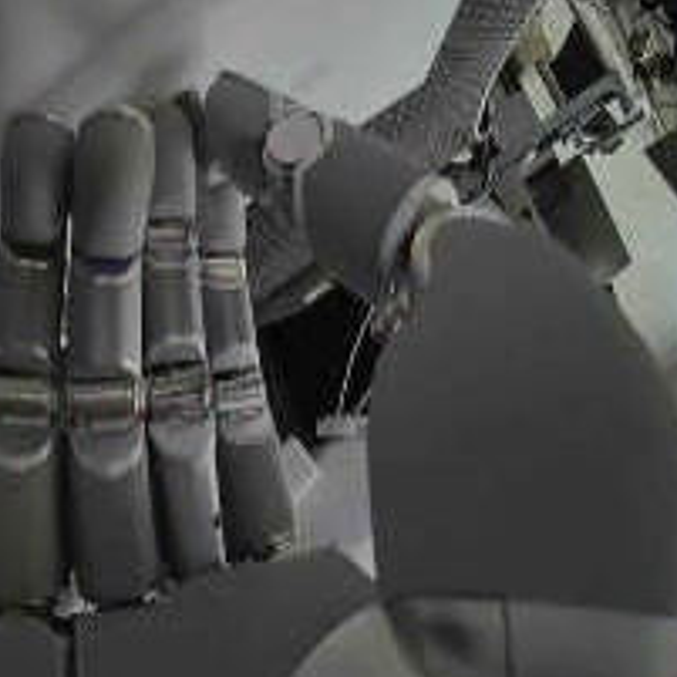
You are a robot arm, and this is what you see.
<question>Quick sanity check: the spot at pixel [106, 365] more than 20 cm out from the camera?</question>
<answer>No</answer>
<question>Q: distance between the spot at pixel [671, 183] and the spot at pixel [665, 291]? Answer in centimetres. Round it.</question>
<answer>83 cm</answer>
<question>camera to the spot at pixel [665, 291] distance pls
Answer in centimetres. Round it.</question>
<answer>298 cm</answer>
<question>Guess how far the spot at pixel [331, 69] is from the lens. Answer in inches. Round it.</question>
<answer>6 in</answer>
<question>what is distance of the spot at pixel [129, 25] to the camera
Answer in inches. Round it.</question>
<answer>3 in</answer>
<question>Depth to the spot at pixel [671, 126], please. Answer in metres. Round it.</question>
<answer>2.36 m</answer>
